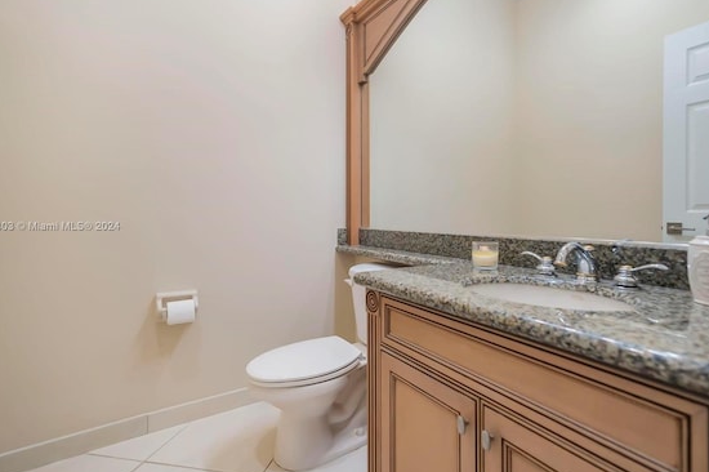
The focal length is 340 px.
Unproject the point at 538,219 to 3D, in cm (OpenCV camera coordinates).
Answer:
(81, -7, 144)

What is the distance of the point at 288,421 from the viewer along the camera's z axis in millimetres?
1415

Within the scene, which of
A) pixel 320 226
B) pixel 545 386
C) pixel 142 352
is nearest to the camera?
pixel 545 386

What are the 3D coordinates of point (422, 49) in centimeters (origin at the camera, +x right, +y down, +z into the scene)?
(41, -113, 199)

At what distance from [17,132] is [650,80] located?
2.38 meters

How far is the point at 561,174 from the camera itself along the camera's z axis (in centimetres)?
143

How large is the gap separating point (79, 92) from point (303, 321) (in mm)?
1511

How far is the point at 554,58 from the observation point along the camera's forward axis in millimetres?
1445

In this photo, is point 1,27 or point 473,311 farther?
point 1,27

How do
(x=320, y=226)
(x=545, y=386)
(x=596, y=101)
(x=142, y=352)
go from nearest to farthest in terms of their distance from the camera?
(x=545, y=386) → (x=596, y=101) → (x=142, y=352) → (x=320, y=226)

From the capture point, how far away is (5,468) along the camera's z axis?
4.56 feet

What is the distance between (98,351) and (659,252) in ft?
6.87

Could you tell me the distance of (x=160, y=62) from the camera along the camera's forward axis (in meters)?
1.59

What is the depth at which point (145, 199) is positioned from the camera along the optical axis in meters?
1.59

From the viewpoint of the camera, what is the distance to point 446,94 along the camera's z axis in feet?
6.33

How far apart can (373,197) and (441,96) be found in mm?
723

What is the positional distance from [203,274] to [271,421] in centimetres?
82

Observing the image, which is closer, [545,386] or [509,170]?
[545,386]

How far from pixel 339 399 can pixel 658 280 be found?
129cm

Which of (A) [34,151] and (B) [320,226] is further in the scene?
(B) [320,226]

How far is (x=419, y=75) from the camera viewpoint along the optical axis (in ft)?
6.59

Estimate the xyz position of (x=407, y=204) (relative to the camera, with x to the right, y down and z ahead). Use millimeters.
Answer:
(329, -194, 2025)

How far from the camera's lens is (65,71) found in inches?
55.7
